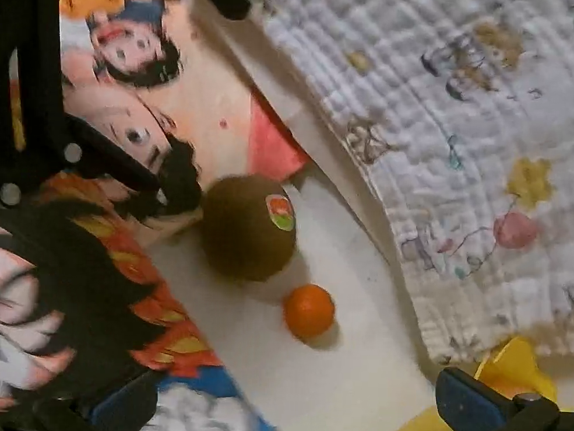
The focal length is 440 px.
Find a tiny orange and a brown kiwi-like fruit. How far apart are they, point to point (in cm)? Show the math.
Tiny orange: pixel (309, 308), depth: about 27.0 cm
Brown kiwi-like fruit: pixel (247, 226), depth: about 24.1 cm
Offset in the image plane: about 5.9 cm
Depth offset = 27.0 - 24.1 = 2.9 cm
Total distance = sqrt(offset in the image plane^2 + depth offset^2) = sqrt(5.9^2 + 2.9^2) = 6.6 cm
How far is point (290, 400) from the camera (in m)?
0.255
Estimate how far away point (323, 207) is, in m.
0.337
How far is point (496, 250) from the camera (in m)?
0.243
